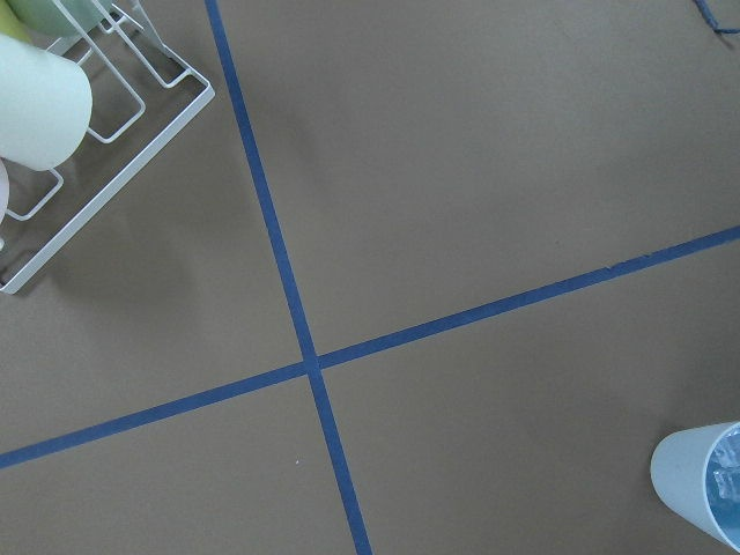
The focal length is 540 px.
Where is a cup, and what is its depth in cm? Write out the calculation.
Position in the image: (44, 91)
Endpoints: (46, 52), (46, 169)
Size in pixels = 169 - 52 = 117 px
Physical size ≈ 7.1 cm
Distance from the camera = focal length × physical size / size in pixels = 540 × 7.1 / 117 = 32.8 cm
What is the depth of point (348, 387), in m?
0.392
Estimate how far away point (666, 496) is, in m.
0.353
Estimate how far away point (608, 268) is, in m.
0.406
